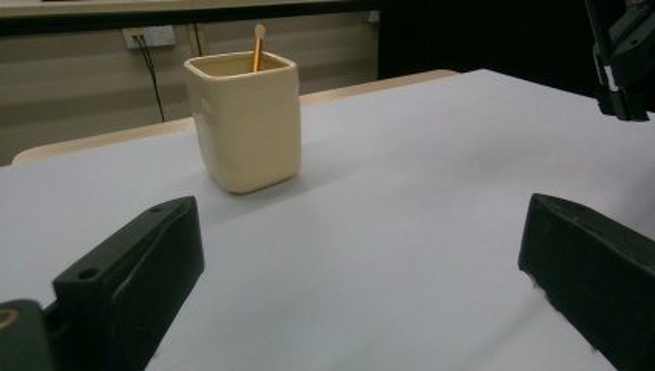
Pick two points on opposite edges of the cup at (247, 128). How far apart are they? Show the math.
Actual size ≈ 13.6 cm
Opposite edges: (239, 52), (254, 191)
Size in pixels = √((254 − 239)² + (191 − 52)²) = 140 px
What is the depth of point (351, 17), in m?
1.721
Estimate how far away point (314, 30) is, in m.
1.647
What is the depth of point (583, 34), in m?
0.941
